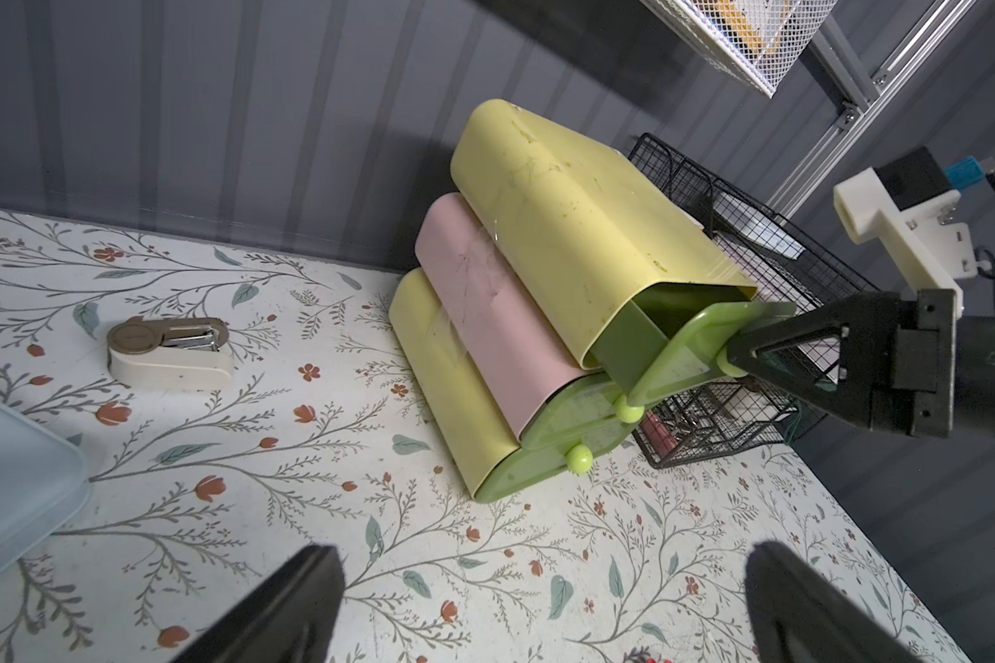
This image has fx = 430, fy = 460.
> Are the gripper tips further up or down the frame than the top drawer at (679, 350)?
Down.
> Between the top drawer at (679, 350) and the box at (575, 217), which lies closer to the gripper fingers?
The top drawer.
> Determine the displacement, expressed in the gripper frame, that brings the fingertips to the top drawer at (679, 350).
Right by 76 mm, down by 29 mm, forward by 136 mm.
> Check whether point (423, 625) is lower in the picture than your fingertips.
Yes.
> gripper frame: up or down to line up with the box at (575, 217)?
Up.
